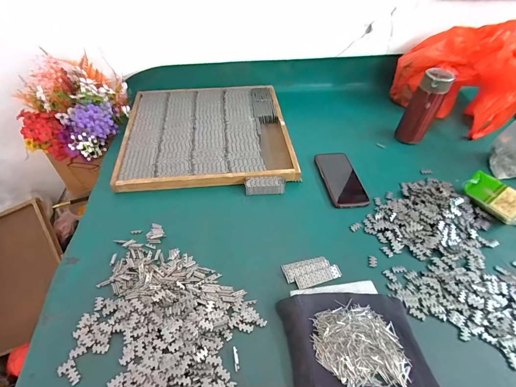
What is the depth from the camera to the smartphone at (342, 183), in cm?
63.7
